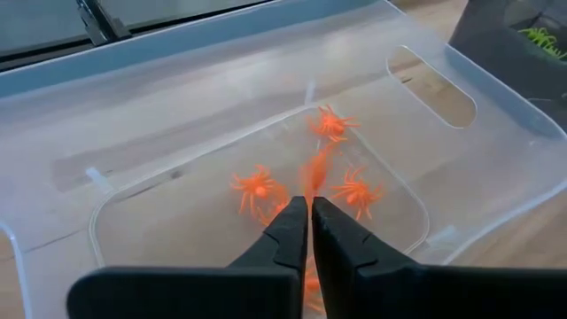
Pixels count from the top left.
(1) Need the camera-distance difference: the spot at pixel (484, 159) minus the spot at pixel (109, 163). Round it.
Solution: 3 centimeters
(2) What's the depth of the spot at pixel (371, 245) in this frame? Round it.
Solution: 7 centimeters
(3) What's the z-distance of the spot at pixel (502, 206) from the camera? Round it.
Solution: 19 centimeters
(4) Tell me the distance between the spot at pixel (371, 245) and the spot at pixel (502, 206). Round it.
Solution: 17 centimeters
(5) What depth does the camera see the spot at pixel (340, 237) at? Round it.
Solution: 7 centimeters
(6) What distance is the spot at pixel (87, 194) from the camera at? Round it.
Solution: 17 centimeters
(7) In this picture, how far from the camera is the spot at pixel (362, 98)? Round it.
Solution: 23 centimeters
